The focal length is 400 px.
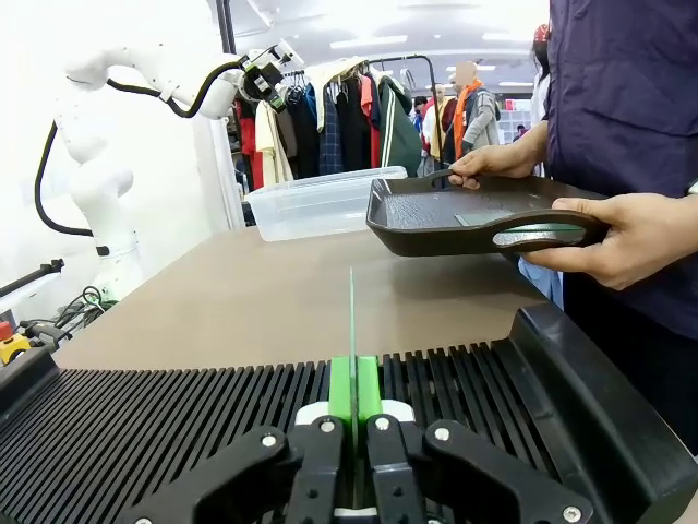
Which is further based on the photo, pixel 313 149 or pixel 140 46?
pixel 313 149

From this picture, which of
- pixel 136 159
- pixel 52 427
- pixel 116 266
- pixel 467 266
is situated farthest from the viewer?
pixel 136 159

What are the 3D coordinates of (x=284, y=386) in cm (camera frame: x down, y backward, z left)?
(8.1, -26.5, 4.6)

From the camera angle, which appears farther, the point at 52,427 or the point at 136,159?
the point at 136,159

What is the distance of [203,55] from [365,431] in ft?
3.31

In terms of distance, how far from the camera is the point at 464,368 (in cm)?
25.8

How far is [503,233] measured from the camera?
326 millimetres

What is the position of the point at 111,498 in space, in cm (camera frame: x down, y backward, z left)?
(12.5, -16.3, 13.1)

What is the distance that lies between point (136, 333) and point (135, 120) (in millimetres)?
1825

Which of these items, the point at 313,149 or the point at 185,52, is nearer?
the point at 185,52

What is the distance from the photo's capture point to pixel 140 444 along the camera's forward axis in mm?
209

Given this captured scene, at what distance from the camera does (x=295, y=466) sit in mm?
94

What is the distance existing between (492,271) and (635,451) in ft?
1.12

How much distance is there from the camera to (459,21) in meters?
4.12

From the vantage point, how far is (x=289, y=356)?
31.9 centimetres

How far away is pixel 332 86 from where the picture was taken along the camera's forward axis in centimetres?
185.4

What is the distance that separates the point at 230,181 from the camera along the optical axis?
2.26 m

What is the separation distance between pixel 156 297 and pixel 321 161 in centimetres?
148.6

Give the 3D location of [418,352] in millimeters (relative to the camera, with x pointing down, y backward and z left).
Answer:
(61, -290, -52)

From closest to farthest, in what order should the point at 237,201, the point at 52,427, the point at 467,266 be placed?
the point at 52,427, the point at 467,266, the point at 237,201

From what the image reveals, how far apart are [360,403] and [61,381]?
326mm

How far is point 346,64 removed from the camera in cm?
186.9

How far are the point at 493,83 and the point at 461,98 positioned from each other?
5.52 metres
